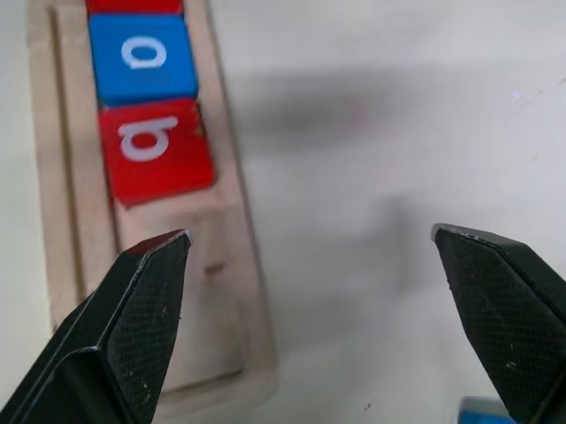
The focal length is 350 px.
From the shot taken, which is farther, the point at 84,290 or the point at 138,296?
the point at 84,290

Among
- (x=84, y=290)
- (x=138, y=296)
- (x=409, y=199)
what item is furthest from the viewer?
(x=409, y=199)

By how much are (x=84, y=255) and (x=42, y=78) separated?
70mm

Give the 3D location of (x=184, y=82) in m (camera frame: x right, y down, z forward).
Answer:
(-0.036, -0.050, 0.132)

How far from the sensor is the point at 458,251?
0.090 m

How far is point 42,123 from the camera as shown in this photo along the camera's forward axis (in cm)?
12.4

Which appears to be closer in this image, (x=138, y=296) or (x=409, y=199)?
(x=138, y=296)

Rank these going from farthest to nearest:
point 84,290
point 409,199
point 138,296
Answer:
point 409,199
point 84,290
point 138,296

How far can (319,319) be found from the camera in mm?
130

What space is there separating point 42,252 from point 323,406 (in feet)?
0.361

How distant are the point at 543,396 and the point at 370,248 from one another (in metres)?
0.081

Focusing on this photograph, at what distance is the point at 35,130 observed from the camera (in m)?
0.123

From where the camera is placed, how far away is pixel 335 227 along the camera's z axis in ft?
0.460

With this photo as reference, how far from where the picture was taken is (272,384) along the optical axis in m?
0.120

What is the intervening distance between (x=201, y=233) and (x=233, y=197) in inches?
0.74

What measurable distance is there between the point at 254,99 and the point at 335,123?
0.122 ft

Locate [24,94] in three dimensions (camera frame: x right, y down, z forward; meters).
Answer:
(-0.094, -0.044, 0.126)

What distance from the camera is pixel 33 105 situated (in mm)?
125

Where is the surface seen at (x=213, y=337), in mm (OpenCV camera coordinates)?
(-22, 43, 119)

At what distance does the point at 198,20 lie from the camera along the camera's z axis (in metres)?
0.145

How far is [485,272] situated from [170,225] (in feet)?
0.321

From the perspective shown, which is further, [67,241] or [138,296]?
[67,241]

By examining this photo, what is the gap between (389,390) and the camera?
0.128 m
